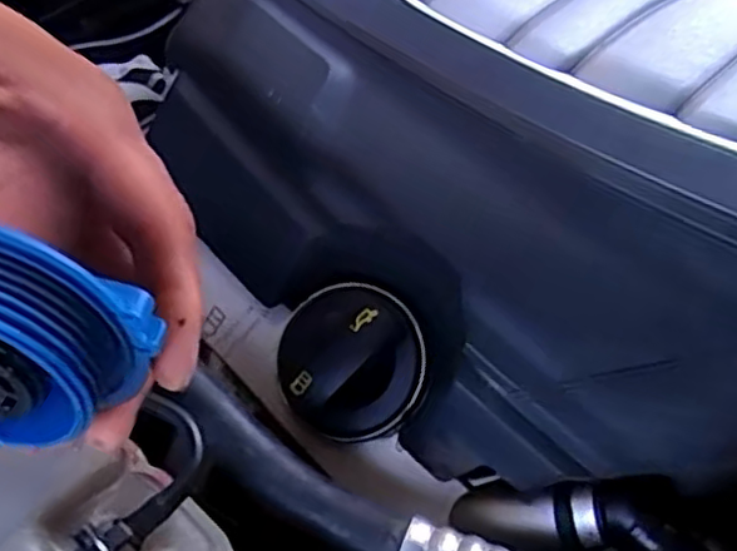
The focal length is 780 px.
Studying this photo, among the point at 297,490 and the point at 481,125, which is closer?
the point at 297,490

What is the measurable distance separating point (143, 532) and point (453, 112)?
0.22m

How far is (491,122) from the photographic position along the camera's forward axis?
0.36 m

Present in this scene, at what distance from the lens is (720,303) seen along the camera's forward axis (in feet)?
1.01

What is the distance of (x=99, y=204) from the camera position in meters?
0.22

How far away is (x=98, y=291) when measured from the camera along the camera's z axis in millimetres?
187

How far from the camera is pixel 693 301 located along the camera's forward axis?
31.3 centimetres

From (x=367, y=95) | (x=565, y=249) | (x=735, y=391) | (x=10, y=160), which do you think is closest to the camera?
(x=10, y=160)

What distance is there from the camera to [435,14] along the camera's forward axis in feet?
1.30

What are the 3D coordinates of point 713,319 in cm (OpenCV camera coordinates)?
(13.7, 1.8, 30.8)

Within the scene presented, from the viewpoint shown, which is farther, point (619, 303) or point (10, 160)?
point (619, 303)

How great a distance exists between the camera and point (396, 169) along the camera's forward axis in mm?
361

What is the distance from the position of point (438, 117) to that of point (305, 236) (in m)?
0.08

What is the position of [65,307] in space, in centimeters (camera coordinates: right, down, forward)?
(-7.3, 0.8, 18.9)

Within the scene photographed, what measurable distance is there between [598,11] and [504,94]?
0.258 feet

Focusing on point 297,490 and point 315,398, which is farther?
point 315,398

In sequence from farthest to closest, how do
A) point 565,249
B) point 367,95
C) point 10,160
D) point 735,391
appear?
1. point 367,95
2. point 565,249
3. point 735,391
4. point 10,160

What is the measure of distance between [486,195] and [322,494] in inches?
5.80

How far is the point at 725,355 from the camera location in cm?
30.3

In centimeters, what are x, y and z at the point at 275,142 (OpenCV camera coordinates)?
(-4.5, -6.4, 37.6)

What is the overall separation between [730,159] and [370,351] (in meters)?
0.18

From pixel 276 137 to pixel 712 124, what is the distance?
0.20 meters

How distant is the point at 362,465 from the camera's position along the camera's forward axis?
1.182 ft
